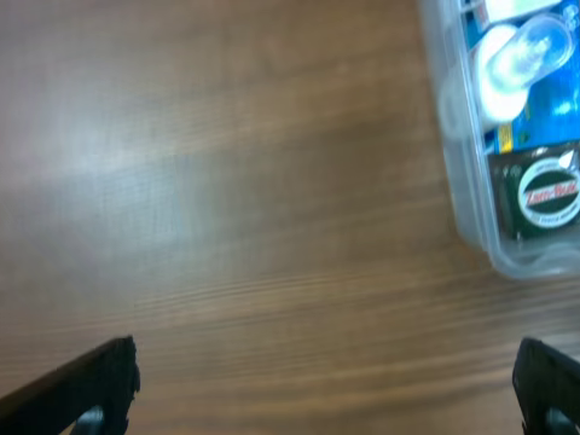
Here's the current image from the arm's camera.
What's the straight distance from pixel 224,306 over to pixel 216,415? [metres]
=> about 0.104 m
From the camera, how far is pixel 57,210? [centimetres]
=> about 38.3 cm
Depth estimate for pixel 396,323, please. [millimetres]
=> about 348 mm
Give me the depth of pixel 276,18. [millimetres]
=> about 350 mm
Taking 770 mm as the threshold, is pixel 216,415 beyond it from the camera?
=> no
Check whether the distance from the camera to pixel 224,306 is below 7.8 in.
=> no
